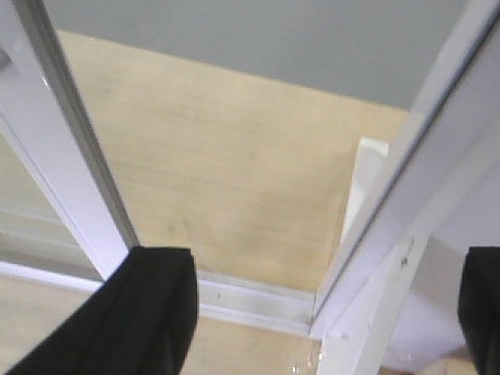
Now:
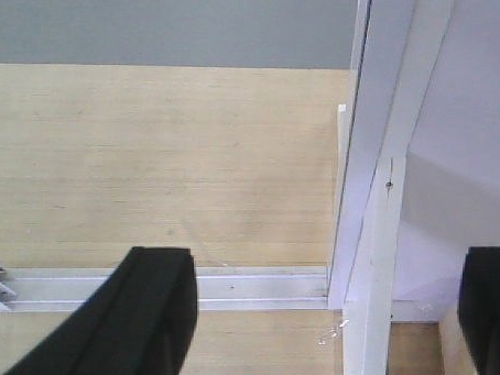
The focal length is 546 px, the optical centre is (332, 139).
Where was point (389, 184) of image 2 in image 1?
[405, 260]
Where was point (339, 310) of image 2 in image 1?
[319, 341]
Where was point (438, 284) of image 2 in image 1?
[421, 341]
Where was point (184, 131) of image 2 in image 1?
[205, 130]
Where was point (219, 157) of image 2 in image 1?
[233, 164]
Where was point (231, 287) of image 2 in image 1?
[219, 296]
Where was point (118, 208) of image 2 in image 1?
[126, 193]
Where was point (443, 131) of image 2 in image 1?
[468, 223]
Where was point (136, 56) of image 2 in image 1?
[173, 44]
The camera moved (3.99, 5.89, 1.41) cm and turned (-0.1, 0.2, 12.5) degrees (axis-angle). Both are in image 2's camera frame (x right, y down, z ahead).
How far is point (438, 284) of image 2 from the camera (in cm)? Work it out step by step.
Match in image 1: (421, 341)
Lens distortion: small
Without the rotation = (421, 341) rotated by (0.1, -0.2, -12.5) degrees = (460, 316)
Disparity in y = 316 - 284 = 32 px
Pixels from centre = 316 - 139 = 177 px
Depth = (focal length × move down - pixels from centre × move ahead) / disparity = (546 × 5.89 - 177 × 1.41) / 32 = (3215.94 - 249.57) / 32 = 2966.37 / 32 = 92.7 cm
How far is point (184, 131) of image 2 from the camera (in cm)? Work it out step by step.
Match in image 1: (205, 130)
Lens distortion: small
Without the rotation = (205, 130) rotated by (0.1, -0.2, -12.5) degrees = (204, 157)
Disparity in y = 157 - 131 = 26 px
Pixels from centre = 157 - 139 = 18 px
Depth = (focal length × move down - pixels from centre × move ahead) / disparity = (546 × 5.89 - 18 × 1.41) / 26 = (3215.94 - 25.38) / 26 = 3190.56 / 26 = 122.7 cm
